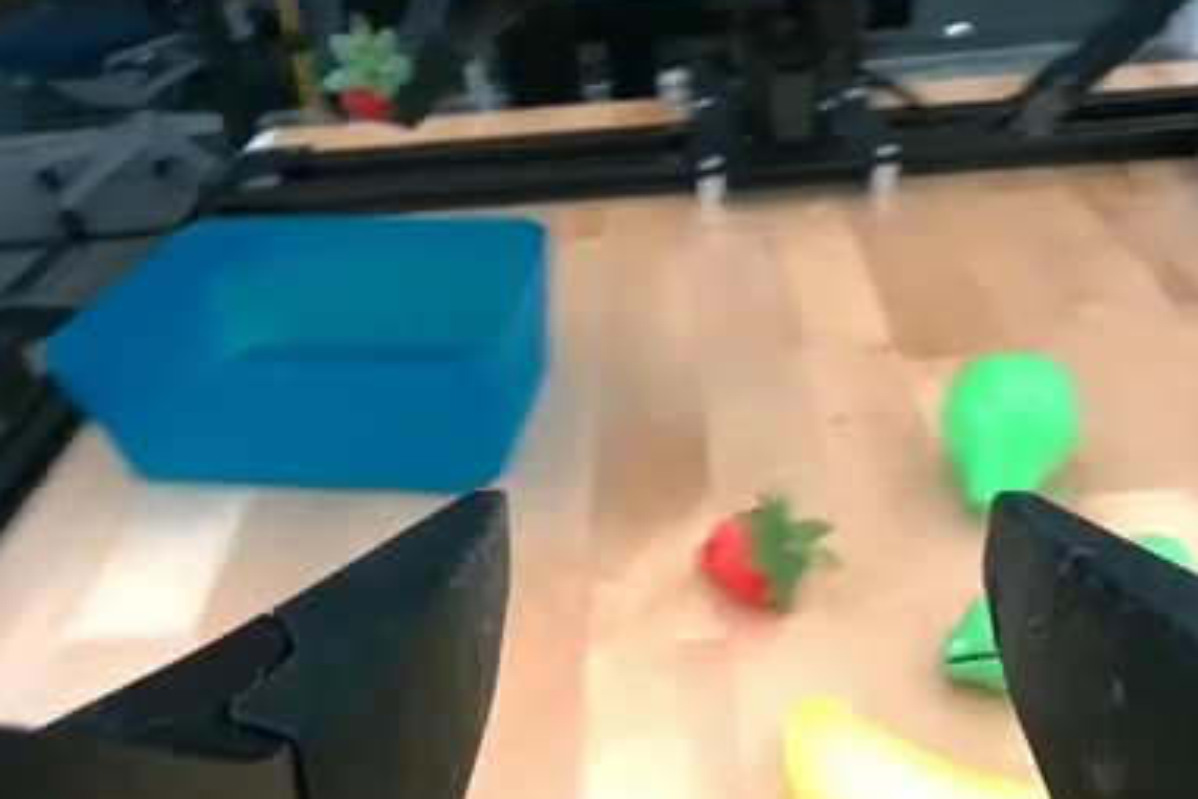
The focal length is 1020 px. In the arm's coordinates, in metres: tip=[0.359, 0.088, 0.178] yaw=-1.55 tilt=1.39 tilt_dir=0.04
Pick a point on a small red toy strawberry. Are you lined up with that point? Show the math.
Small red toy strawberry: pixel (759, 552)
Going straight down, the gripper lands: below the image
Gap right in the image ≈ 0.008 m
Gap up in the image ≈ 0.173 m
Image right, in the arm's axes = (cos(yaw), sin(yaw)) = (cos(-1.55), sin(-1.55)) = (0.021, -1.000)
Image up, in the arm's axes = (-sin(yaw), cos(yaw)) = (1.000, 0.021)
Move = gap right × image right + gap up × image up = 0.008 × (0.021, -1.000) + 0.173 × (1.000, 0.021) = (0.173, -0.004) m
New position = tip + move = (0.359, 0.088) + (0.173, -0.004) = (0.532, 0.084) m
Distance to move = √(0.173² + (-0.004)²) = 0.173 m
Lined up (within 0.02 m)? 0.173 ≥ 0.02, so no
